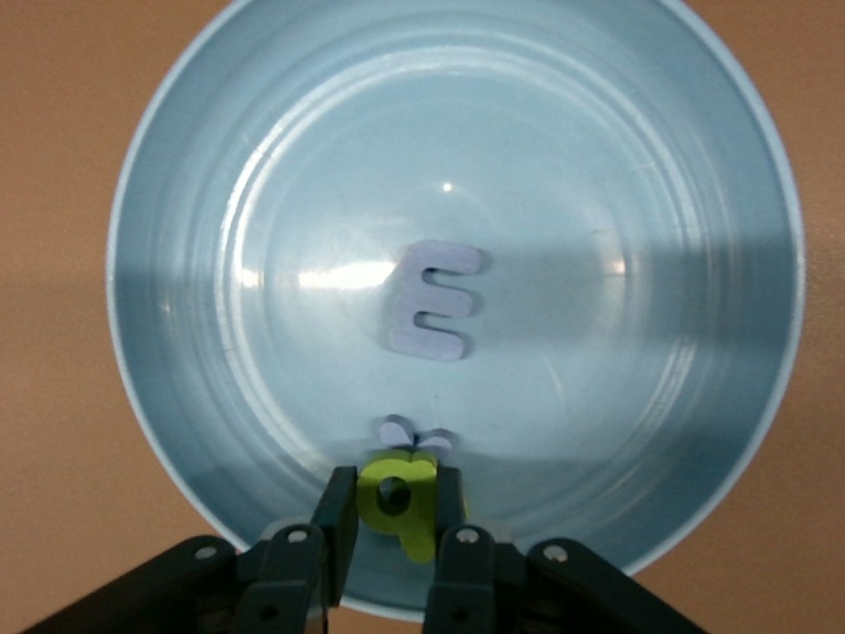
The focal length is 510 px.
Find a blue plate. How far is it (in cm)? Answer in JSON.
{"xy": [198, 396], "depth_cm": 16.8}
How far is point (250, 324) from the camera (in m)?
0.17
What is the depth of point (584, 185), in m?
0.16
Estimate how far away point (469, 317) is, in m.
0.17
